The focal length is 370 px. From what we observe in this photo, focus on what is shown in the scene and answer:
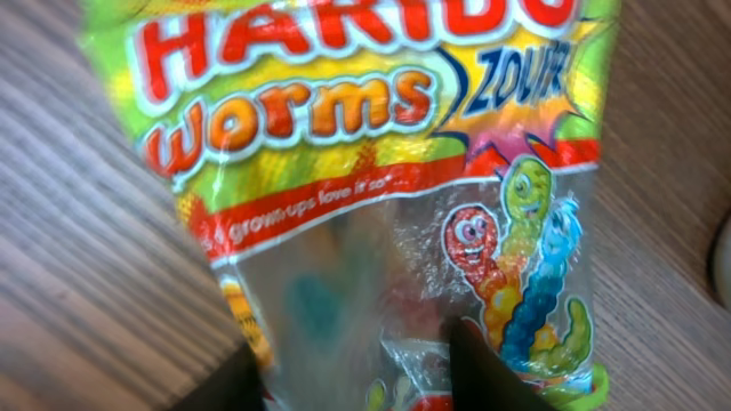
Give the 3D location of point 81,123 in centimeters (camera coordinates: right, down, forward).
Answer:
(-9.4, -2.8, 12.1)

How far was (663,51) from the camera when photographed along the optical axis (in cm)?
12.0

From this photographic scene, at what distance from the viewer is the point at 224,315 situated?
0.456ft

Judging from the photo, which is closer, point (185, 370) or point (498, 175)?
point (498, 175)

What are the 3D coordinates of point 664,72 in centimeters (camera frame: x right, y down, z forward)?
(9.8, -4.4, 12.1)

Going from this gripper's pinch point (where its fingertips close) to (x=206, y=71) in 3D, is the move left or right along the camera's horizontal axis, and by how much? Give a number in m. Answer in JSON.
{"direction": "left", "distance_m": 0.038}

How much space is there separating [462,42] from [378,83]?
0.075 feet

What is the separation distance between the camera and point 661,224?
0.13 meters

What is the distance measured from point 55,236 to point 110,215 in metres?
0.02

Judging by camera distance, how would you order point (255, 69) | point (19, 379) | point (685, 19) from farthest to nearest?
point (19, 379) > point (685, 19) > point (255, 69)

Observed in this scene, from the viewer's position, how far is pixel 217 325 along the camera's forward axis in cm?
14.0

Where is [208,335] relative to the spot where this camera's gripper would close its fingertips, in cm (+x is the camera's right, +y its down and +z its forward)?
(-5.9, 1.5, 4.5)

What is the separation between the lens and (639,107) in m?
0.12

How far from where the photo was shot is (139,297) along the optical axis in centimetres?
13.7

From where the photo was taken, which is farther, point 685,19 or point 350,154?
point 685,19

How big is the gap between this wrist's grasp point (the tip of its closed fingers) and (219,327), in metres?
0.07

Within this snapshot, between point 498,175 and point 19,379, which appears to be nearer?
point 498,175

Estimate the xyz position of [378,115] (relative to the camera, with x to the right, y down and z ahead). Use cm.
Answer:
(0.3, -2.3, 9.2)

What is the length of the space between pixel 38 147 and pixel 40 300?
57 millimetres

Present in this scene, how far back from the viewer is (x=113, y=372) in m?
0.14

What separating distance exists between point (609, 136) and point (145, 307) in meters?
0.18

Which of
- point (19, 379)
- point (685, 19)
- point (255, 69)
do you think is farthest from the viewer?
point (19, 379)

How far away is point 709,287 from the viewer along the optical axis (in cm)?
13.9

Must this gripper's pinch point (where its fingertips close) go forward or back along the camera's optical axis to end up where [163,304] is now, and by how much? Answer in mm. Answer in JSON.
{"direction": "forward", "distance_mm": 42}

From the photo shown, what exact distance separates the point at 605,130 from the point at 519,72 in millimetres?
54

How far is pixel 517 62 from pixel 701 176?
9.2 cm

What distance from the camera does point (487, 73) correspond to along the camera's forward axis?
9.1cm
